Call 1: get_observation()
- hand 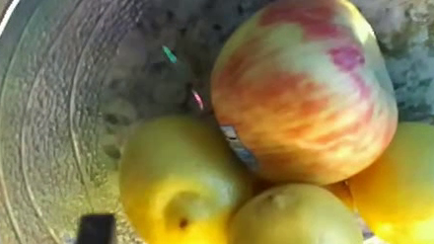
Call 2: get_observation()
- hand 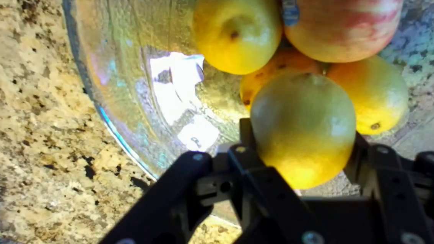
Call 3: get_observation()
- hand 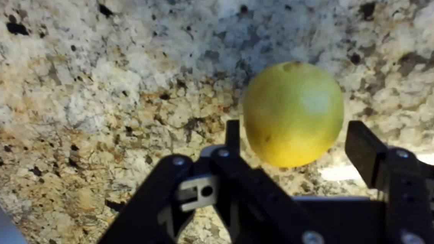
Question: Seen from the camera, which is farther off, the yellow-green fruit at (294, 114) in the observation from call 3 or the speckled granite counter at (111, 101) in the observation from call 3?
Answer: speckled granite counter

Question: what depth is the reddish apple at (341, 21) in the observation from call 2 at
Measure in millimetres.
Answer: 152

